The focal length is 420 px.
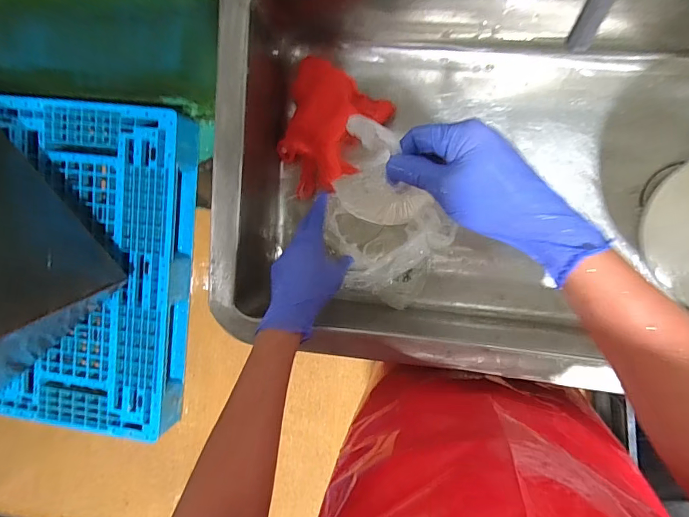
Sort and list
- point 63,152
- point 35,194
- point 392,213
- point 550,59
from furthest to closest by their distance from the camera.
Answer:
point 63,152
point 35,194
point 550,59
point 392,213

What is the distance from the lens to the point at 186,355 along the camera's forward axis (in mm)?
1547

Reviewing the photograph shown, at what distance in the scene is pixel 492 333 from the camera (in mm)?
709

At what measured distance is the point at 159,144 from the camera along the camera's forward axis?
131.1cm

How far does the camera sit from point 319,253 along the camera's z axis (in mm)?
530

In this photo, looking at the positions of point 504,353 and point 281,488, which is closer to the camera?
point 504,353

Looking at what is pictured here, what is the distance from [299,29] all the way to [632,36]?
0.506 meters

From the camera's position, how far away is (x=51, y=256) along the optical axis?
109.8 cm

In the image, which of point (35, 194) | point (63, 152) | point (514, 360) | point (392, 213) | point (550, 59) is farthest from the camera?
point (63, 152)

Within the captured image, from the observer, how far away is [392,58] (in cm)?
67.9

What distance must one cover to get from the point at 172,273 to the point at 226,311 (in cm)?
92.7

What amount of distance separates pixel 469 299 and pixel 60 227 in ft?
3.638

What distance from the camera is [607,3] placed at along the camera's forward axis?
0.999ft

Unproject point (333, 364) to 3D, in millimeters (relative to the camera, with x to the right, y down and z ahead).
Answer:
(-39, 378, 1485)

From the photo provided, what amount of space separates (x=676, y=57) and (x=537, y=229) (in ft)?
1.846

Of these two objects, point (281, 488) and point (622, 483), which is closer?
point (622, 483)

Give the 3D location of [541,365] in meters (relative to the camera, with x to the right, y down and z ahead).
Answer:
(0.243, 0.132, 0.513)

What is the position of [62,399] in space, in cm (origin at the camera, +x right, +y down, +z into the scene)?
(-102.2, 50.9, 150.4)

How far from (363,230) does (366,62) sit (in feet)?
0.902

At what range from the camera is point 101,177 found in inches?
54.36

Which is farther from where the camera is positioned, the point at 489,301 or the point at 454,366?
the point at 489,301

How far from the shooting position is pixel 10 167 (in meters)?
1.072

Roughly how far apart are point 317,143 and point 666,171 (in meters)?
0.553
